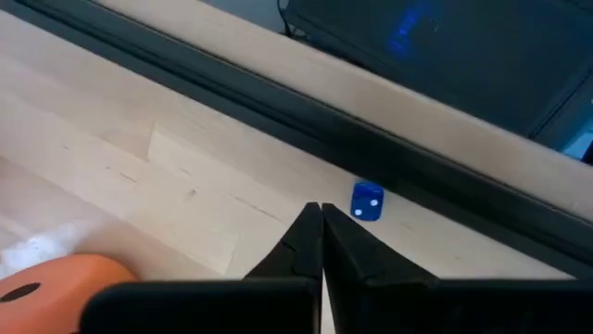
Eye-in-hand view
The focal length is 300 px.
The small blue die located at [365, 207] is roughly 0.5 inches across.
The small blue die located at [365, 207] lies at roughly 5.6 inches from the camera.
